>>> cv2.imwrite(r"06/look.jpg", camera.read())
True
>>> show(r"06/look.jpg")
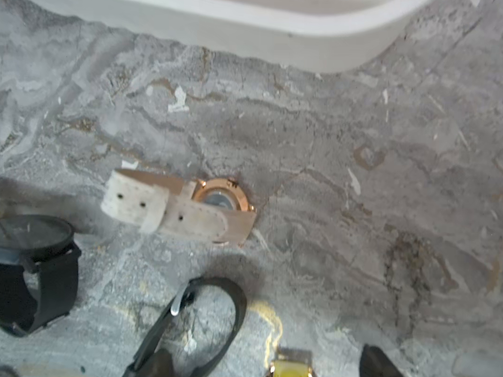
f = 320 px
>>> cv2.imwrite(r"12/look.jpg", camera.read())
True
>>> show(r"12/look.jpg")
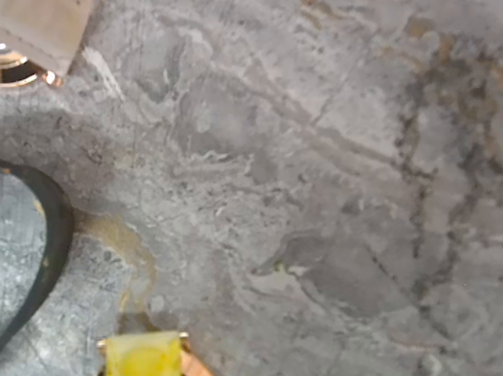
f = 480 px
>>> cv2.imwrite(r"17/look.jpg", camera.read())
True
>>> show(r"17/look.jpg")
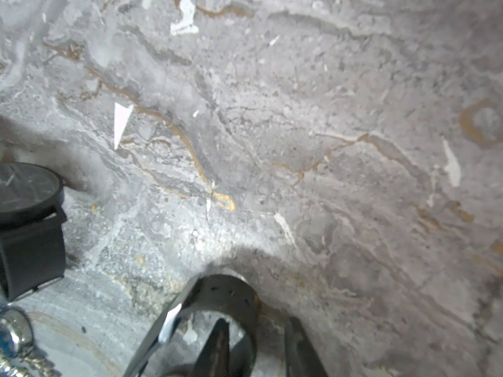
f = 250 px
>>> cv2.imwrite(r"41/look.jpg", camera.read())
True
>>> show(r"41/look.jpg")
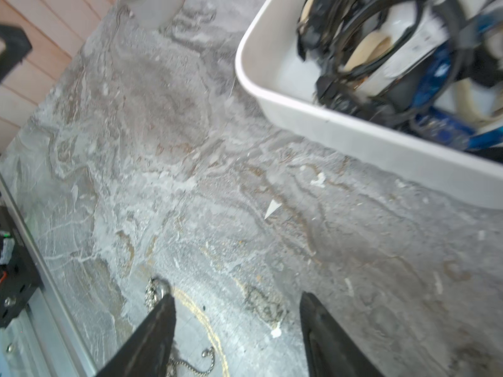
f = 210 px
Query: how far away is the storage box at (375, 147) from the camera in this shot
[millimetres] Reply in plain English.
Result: Somewhere near 141 mm.
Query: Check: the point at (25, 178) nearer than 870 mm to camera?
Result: Yes
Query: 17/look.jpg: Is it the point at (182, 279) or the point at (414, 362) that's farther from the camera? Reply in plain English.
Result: The point at (182, 279) is more distant.
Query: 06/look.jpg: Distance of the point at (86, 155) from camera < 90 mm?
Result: No
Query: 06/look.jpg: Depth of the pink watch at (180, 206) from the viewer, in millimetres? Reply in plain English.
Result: About 116 mm from the camera.
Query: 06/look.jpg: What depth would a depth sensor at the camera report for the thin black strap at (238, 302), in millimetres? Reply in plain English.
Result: 152 mm from the camera.
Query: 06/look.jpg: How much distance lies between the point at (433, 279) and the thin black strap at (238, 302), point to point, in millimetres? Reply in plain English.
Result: Straight line: 94 mm.
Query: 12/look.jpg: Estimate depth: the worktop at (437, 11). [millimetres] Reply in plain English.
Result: Approximately 111 mm.
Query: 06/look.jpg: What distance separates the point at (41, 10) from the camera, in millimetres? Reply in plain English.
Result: Maybe 207 mm.
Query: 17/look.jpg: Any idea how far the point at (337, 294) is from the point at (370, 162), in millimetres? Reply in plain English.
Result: About 45 mm.
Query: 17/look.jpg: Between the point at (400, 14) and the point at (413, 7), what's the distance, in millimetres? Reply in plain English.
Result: Looks like 4 mm.
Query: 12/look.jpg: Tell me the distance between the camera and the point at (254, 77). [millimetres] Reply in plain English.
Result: 108 mm, roughly.
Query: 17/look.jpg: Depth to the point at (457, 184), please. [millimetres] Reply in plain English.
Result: Maybe 73 mm.
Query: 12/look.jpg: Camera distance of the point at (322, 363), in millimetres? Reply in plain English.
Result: It's about 115 mm away.
